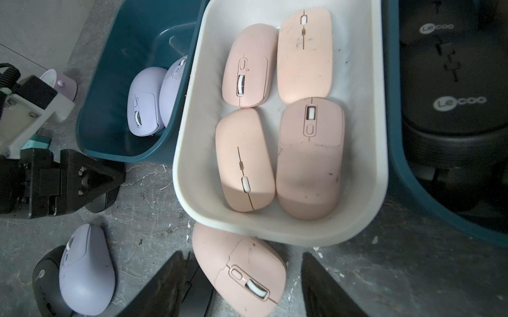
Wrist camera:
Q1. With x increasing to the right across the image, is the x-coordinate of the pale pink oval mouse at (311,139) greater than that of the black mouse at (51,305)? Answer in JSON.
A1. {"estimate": "yes"}

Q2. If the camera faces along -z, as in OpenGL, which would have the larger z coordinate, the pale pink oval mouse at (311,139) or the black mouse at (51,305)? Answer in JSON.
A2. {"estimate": "the pale pink oval mouse"}

